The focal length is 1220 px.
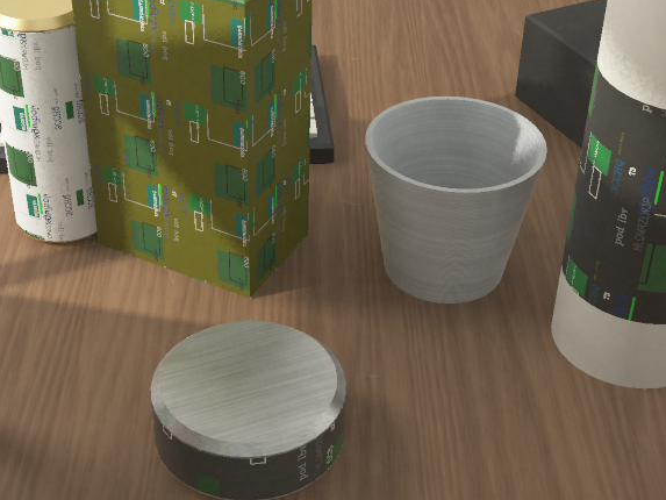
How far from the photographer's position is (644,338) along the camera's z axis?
562mm

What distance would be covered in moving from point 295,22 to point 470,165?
0.134 meters

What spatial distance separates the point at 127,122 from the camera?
59.9 centimetres

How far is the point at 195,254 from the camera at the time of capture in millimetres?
627

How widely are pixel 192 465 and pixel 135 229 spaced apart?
0.171 meters

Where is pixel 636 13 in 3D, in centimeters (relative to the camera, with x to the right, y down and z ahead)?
(12.0, -9.4, 48.2)

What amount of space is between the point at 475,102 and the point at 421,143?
0.118ft

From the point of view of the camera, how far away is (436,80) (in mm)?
814

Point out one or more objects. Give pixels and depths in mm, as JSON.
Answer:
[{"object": "can", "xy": [249, 411], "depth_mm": 512}, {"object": "box", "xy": [197, 101], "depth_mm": 570}, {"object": "cup", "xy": [444, 223], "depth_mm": 586}]

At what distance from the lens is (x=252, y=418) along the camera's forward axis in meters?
0.509

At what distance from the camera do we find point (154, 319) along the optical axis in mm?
611

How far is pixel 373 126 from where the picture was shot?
0.615 meters

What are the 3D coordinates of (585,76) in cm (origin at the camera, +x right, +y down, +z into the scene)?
(15.0, -10.3, 72.5)

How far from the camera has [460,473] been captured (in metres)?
0.534
